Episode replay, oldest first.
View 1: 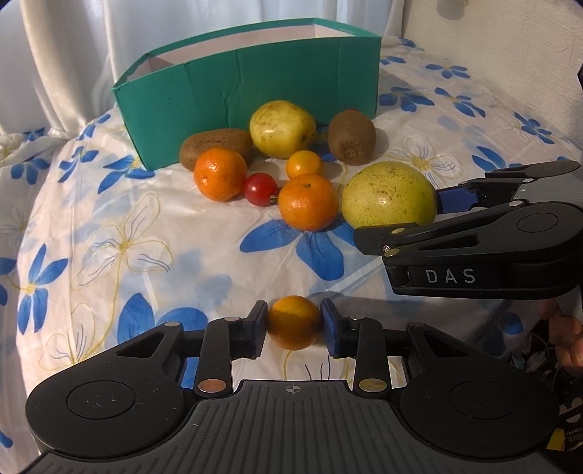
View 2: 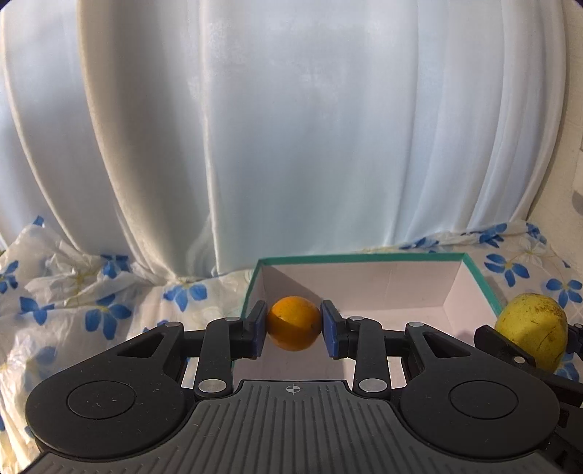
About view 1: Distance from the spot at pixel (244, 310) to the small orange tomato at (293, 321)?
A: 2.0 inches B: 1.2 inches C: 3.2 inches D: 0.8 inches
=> A
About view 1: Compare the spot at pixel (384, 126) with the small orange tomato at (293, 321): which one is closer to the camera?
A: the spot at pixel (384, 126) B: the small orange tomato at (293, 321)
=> B
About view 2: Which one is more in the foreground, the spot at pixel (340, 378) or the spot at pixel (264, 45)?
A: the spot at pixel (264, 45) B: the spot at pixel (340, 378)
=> A
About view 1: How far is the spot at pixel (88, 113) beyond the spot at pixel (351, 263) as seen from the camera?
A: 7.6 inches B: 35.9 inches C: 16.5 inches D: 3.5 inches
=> A
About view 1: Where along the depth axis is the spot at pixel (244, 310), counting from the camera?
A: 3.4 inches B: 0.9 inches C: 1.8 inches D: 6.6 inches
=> D
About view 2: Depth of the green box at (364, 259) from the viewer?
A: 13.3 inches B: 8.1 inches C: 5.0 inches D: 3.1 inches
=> A
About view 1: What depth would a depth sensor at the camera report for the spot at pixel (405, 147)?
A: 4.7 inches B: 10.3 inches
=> B
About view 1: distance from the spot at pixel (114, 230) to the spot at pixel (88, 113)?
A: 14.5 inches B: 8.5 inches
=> A
